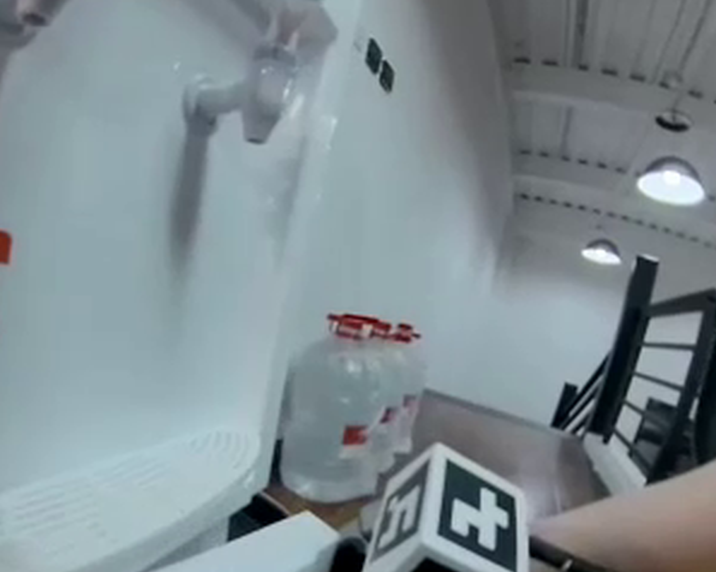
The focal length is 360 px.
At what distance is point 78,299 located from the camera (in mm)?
132

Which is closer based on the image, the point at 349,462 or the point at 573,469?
the point at 349,462

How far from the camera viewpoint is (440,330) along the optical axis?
2.500 metres

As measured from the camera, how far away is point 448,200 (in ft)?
6.932

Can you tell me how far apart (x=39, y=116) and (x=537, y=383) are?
457.7 cm

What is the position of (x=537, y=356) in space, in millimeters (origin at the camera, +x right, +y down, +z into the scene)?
(2094, 723, 4057)

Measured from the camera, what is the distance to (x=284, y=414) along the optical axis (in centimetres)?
92.3

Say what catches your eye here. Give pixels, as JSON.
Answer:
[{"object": "door", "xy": [246, 568]}]

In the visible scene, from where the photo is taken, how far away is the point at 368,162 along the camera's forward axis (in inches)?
48.75

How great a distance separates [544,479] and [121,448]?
173.8cm

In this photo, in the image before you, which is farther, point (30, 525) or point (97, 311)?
point (97, 311)

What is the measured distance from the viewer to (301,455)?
846 millimetres

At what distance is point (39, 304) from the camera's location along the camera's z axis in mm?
116

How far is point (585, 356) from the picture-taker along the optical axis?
3975mm

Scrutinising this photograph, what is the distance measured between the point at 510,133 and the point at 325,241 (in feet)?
11.679

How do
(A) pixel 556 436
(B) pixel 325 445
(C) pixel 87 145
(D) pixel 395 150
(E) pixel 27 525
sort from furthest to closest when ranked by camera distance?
1. (A) pixel 556 436
2. (D) pixel 395 150
3. (B) pixel 325 445
4. (C) pixel 87 145
5. (E) pixel 27 525

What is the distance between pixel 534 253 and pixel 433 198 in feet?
10.013

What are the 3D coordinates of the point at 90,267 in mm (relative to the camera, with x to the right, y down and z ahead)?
(-114, -15, 137)
